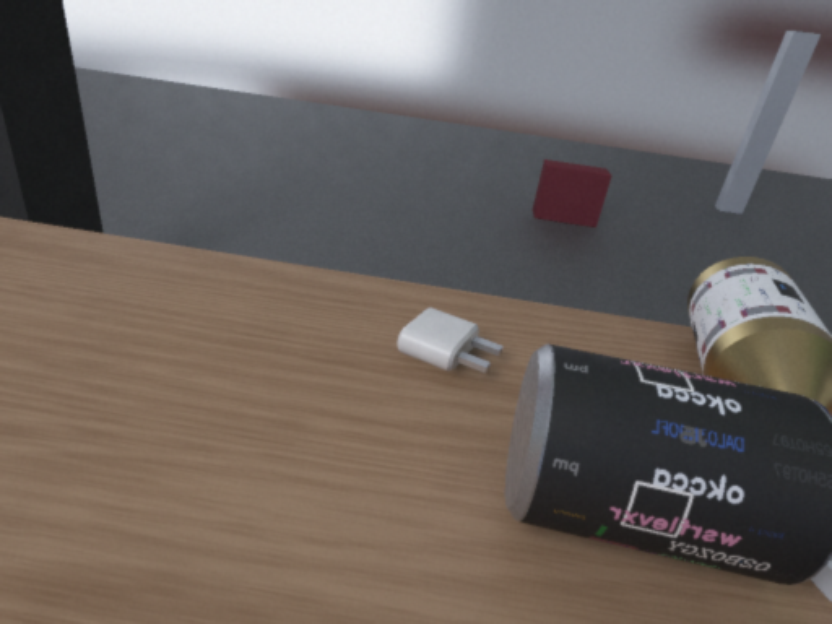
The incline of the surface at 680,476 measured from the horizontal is 58 deg.
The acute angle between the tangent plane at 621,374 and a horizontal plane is 1 deg.
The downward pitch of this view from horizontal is 29 deg.
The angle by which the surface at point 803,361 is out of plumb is 56 deg.
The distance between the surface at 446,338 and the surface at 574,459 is 14cm.
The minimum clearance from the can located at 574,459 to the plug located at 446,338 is 5cm.
